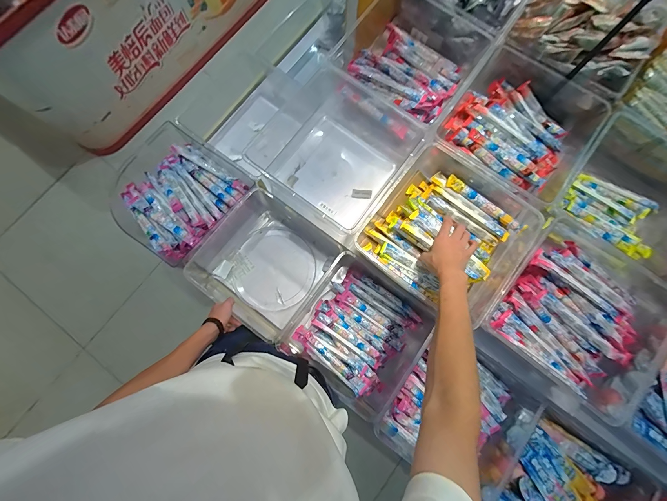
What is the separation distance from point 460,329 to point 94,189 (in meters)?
2.259

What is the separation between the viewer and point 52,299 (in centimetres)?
179.3

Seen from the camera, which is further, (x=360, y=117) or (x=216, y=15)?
(x=216, y=15)

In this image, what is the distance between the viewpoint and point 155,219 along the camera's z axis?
73.8cm

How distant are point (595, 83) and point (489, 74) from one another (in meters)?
0.239

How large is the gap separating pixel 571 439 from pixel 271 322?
83.0cm

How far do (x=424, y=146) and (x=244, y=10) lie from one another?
1.882 meters

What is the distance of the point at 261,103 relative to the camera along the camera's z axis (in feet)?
3.149

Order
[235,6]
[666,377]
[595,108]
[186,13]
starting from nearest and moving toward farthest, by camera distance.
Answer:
[666,377] → [595,108] → [186,13] → [235,6]

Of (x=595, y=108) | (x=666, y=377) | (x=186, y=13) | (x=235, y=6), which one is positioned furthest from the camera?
(x=235, y=6)

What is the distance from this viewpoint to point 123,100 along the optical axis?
1549 mm

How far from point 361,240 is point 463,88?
0.419 m

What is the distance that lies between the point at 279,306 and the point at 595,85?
95.7 centimetres

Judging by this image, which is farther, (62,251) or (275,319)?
(62,251)

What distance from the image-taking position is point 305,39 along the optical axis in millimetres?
1010

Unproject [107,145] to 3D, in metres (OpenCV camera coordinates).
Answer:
(-1.302, -0.603, 1.640)

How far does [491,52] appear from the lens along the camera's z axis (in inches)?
26.31

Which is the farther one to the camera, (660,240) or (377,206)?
(660,240)

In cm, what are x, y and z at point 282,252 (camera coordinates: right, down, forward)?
(-15.6, 0.7, 87.3)

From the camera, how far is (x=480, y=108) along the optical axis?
67.7cm

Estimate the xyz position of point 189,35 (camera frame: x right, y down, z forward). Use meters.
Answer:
(-0.825, -1.231, 1.635)

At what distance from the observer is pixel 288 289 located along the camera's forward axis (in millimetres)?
847

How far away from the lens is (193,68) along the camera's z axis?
1766 mm
